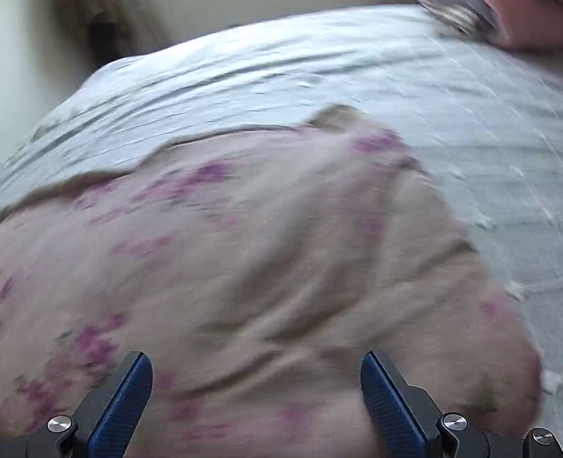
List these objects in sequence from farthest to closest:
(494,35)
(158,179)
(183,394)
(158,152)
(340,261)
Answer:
(494,35) → (158,152) → (158,179) → (340,261) → (183,394)

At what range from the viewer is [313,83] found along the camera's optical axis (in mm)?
541

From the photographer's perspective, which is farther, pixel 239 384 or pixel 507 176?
pixel 507 176

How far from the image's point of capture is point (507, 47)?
0.584 m

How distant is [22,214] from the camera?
30.9 cm

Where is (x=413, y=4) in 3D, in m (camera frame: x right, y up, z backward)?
(0.903, 1.526, -1.764)

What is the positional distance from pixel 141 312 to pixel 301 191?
116mm

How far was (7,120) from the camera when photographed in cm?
134.2

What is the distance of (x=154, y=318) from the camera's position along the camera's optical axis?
155 millimetres

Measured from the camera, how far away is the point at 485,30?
62.8cm

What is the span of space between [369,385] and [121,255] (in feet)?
0.536

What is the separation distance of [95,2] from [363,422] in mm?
2478

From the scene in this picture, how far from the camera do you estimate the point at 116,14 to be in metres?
1.782

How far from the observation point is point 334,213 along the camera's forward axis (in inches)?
7.41

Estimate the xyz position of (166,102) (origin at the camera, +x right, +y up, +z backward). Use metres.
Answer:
(-0.234, 0.270, -0.643)

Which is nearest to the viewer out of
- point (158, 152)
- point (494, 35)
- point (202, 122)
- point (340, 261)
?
point (340, 261)

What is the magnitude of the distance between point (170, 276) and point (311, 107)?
1.218ft

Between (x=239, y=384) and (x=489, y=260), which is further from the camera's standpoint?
(x=489, y=260)

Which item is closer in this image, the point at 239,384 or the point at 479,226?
the point at 239,384

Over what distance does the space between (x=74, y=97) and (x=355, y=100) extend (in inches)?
46.54

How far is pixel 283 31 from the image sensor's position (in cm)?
98.5

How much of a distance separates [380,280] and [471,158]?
0.242 m

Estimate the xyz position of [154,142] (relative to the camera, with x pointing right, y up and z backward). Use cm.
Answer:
(-20.0, 14.3, -50.3)
